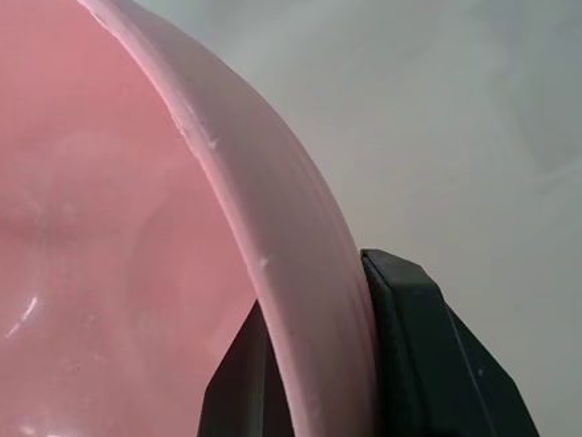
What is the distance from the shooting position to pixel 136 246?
0.15 metres

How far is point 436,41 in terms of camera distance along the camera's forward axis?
182 millimetres

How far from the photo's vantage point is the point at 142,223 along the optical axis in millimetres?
147

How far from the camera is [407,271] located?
78 mm

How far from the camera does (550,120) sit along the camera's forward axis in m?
0.15

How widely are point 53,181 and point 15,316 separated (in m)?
0.04

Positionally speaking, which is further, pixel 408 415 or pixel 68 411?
pixel 68 411

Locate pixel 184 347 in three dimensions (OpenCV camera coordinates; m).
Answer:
(-0.032, 0.038, 0.153)

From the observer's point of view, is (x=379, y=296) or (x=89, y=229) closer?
(x=379, y=296)

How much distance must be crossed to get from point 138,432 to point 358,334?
0.366ft

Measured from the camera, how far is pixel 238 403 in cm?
6.2

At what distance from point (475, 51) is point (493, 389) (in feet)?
0.46

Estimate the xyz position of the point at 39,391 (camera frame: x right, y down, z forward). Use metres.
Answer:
(-0.074, 0.051, 0.151)

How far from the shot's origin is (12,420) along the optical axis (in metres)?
0.15

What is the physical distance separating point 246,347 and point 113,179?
0.303ft

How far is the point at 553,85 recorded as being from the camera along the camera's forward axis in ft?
0.52

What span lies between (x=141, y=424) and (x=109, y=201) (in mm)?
66

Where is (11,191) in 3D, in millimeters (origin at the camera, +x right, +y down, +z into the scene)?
(-78, -7, 144)

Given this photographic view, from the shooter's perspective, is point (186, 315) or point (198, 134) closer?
point (198, 134)

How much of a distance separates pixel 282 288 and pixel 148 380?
116mm

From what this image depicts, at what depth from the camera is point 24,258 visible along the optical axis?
0.495 feet
